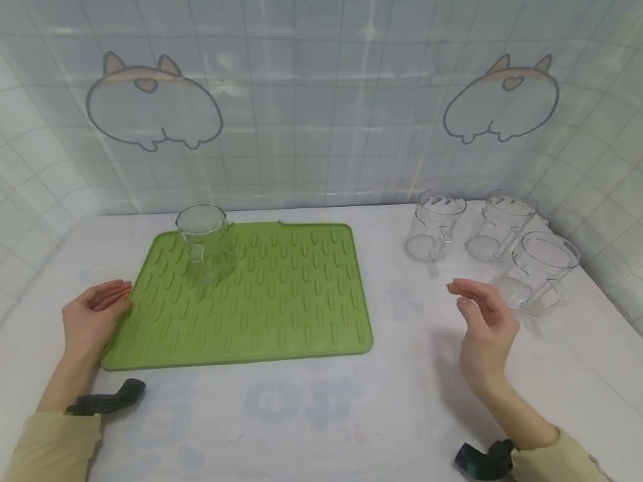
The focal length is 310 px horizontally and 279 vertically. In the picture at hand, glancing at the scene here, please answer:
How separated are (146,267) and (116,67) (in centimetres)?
35.8

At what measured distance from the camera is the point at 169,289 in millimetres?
544

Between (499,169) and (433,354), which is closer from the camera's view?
(433,354)

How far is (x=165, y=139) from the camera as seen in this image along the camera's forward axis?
566mm

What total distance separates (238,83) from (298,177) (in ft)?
0.720

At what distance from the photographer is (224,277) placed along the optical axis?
1.847 ft

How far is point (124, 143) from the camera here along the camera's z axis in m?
0.566

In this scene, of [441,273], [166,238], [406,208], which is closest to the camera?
[441,273]

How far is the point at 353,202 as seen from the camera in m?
0.723

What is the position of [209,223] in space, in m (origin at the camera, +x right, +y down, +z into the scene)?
(-0.198, -0.035, 0.555)

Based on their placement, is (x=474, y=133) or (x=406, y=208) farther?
(x=406, y=208)

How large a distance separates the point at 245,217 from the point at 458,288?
469mm

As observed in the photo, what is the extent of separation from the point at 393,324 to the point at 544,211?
0.486 meters

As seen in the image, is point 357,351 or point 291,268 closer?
point 357,351

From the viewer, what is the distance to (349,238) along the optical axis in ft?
2.068

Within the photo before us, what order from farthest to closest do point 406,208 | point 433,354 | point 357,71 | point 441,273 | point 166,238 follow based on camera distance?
point 406,208 → point 166,238 → point 441,273 → point 357,71 → point 433,354

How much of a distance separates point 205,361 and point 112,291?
0.209 meters

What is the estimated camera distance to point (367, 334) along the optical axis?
0.478 meters

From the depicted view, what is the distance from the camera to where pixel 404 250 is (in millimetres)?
604

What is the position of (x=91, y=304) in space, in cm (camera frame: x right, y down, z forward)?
(-35.1, 10.7, 48.3)

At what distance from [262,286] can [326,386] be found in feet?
0.692

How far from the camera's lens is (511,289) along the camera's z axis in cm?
50.9

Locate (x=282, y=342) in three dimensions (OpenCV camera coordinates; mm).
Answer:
(-58, 169, 468)
